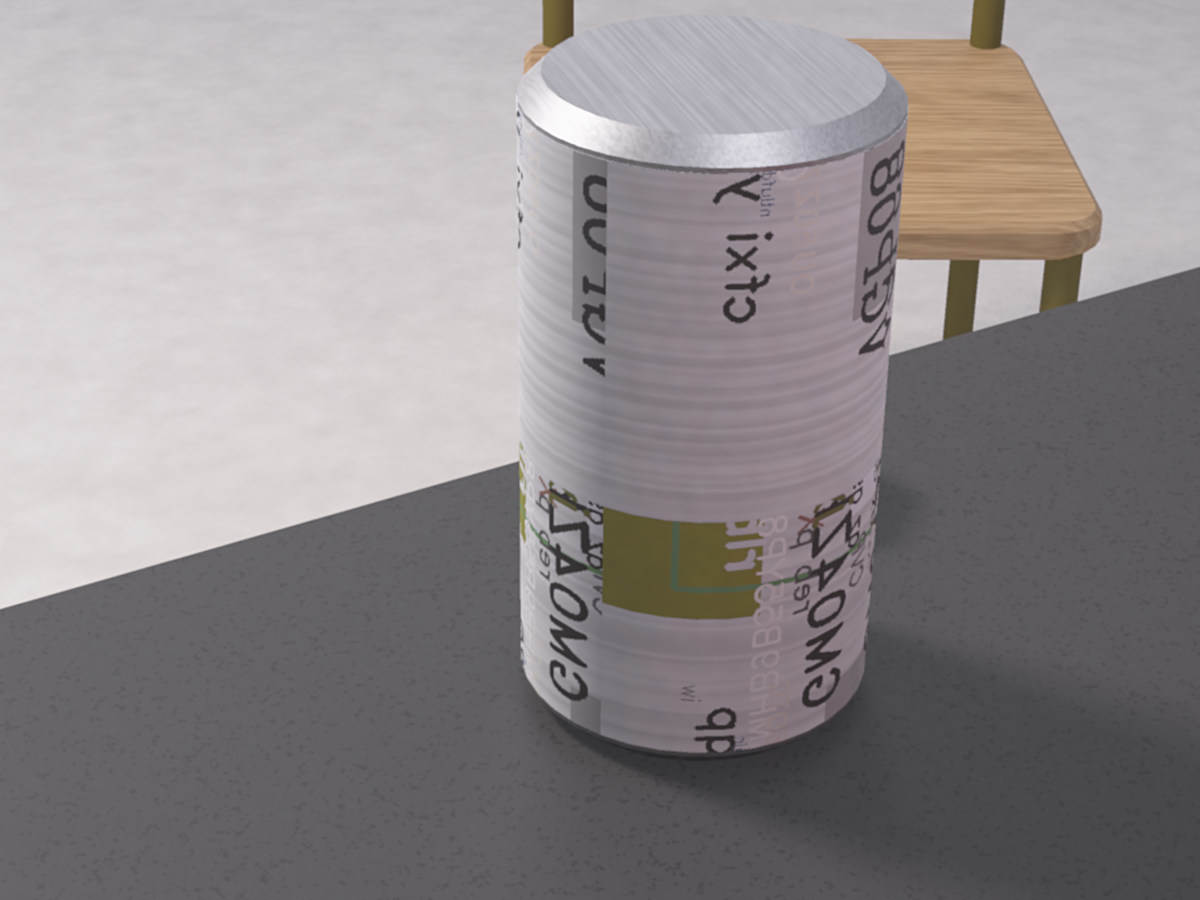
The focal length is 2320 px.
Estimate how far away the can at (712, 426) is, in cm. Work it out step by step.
True span ≈ 13.3 cm
Edges: (712, 15), (712, 760)
Apparent span = 760 - 15 = 745 px
Distance from the camera = focal length * true span / apparent span = 2320 * 13.3 / 745 = 41.4 cm
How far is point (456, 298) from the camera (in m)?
2.66
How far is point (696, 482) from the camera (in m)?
0.39
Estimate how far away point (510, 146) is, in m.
3.07
